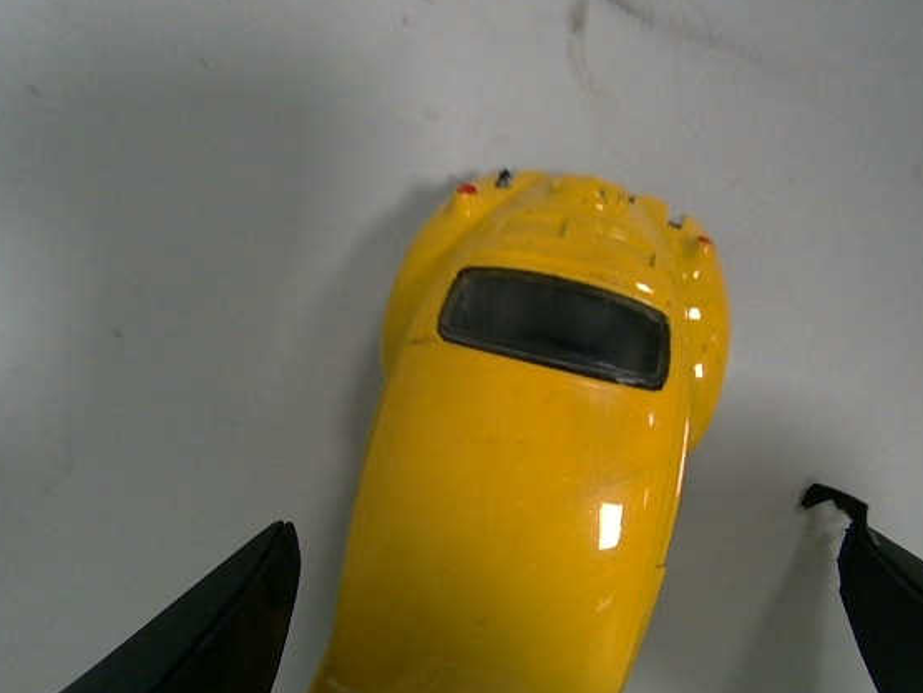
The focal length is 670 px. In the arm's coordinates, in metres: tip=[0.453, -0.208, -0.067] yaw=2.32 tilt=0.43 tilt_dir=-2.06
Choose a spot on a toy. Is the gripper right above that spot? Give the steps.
Toy: pixel (538, 494)
Spot straight below the gripper: (553, 526)
Error right in the image ~ -0.001 m
Error up in the image ~ 0.013 m
Image right, in the arm's axes = (cos(yaw), sin(yaw)) = (cos(2.32), sin(2.32)) = (-0.681, 0.732)
Image up, in the arm's axes = (-sin(yaw), cos(yaw)) = (-0.732, -0.681)
Move = error right * image right + error up * image up = -0.001 * (-0.681, 0.732) + 0.013 * (-0.732, -0.681) = (-0.009, -0.010) m
Target = tip + move = (0.453, -0.208) + (-0.009, -0.010) = (0.444, -0.218) m
Length of the move = sqrt((-0.009)**2 + (-0.010)**2) = 0.013 m
Lined up (within 0.02 m)? 0.013 < 0.02, so yes
